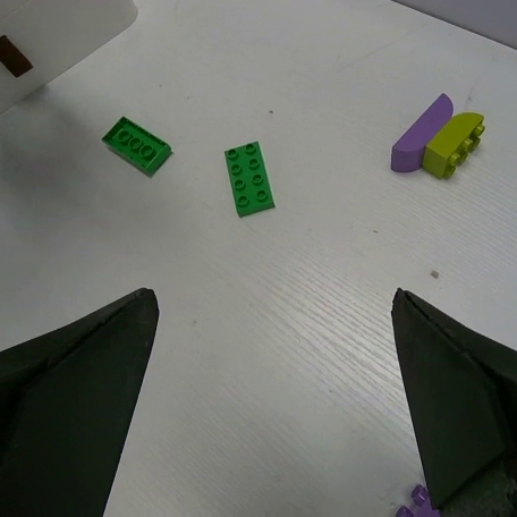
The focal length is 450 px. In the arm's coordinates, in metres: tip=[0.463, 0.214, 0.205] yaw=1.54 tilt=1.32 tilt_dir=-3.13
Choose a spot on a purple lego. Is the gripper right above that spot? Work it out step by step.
Purple lego: pixel (407, 157)
Where the gripper would land: (326, 380)
Error right in the image: about 0.069 m
Error up in the image: about 0.162 m
Image right, in the arm's axes = (cos(yaw), sin(yaw)) = (cos(1.54), sin(1.54)) = (0.031, 1.000)
Image up, in the arm's axes = (-sin(yaw), cos(yaw)) = (-1.000, 0.031)
Move = error right * image right + error up * image up = 0.069 * (0.031, 1.000) + 0.162 * (-1.000, 0.031) = (-0.160, 0.074) m
Target = tip + move = (0.463, 0.214) + (-0.160, 0.074) = (0.303, 0.288) m
Distance to move = sqrt((-0.160)^2 + 0.074^2) = 0.176 m
Lined up (within 0.02 m)? 0.176 >= 0.02, so no
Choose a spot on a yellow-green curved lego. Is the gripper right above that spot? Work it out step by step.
Yellow-green curved lego: pixel (447, 151)
Where the gripper would land: (326, 380)
Error right in the image: about 0.097 m
Error up in the image: about 0.159 m
Image right, in the arm's axes = (cos(yaw), sin(yaw)) = (cos(1.54), sin(1.54)) = (0.031, 1.000)
Image up, in the arm's axes = (-sin(yaw), cos(yaw)) = (-1.000, 0.031)
Move = error right * image right + error up * image up = 0.097 * (0.031, 1.000) + 0.159 * (-1.000, 0.031) = (-0.156, 0.102) m
Target = tip + move = (0.463, 0.214) + (-0.156, 0.102) = (0.307, 0.316) m
Distance to move = sqrt((-0.156)^2 + 0.102^2) = 0.186 m
Lined up (within 0.02 m)? 0.186 >= 0.02, so no
